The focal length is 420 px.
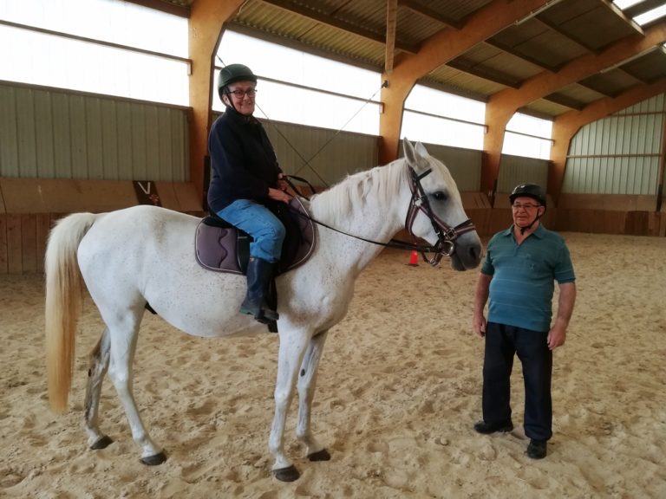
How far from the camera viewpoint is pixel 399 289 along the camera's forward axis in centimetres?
761

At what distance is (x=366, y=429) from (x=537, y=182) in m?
19.3

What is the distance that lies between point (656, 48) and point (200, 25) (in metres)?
14.3

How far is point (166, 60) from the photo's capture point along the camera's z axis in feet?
28.9

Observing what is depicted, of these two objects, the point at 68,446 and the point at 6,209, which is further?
the point at 6,209

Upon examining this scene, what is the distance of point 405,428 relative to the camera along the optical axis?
3.00 meters

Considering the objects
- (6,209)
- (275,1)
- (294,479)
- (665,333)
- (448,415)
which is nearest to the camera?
(294,479)

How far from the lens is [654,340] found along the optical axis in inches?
195

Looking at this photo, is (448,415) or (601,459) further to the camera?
(448,415)

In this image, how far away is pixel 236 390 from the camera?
3539 mm

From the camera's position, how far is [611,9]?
37.6ft

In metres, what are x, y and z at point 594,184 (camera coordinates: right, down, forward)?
(11.79, -2.91, 19.05)

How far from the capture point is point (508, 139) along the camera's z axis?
17.9 meters

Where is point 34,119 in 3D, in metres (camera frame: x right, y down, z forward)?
(-5.39, -2.34, 7.61)

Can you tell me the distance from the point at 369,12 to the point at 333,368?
30.5 feet

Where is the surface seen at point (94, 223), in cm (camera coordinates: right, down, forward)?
(-156, -17, 275)

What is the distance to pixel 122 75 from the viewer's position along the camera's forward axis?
8461 millimetres

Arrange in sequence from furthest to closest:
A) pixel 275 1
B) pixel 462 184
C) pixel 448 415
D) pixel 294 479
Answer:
pixel 462 184 → pixel 275 1 → pixel 448 415 → pixel 294 479

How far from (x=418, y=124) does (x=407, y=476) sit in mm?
13128

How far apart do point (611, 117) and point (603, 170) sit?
230cm

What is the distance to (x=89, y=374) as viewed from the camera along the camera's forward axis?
2807mm

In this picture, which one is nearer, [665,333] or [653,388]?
[653,388]

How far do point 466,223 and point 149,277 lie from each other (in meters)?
1.88
